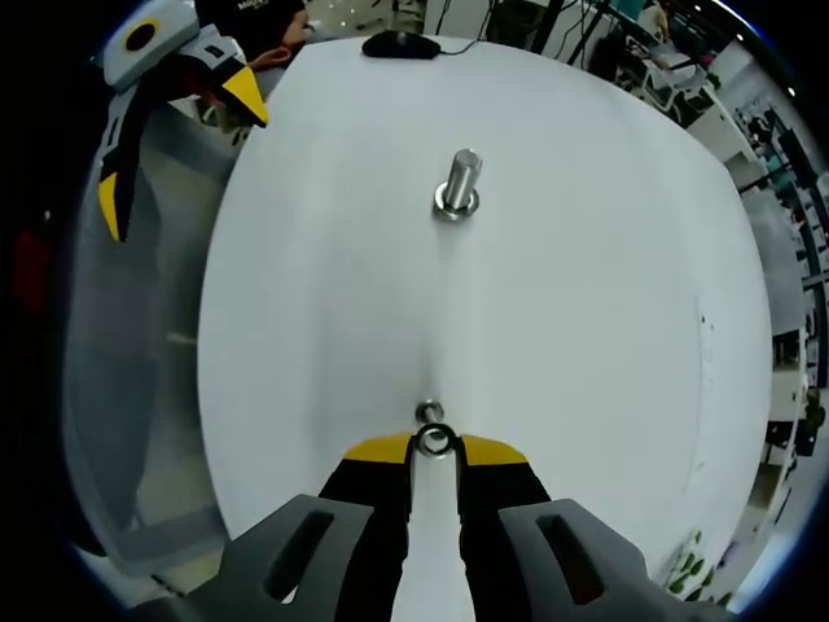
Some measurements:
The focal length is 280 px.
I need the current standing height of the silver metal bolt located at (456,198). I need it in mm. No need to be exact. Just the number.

67

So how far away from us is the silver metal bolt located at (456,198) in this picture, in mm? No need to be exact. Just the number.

187

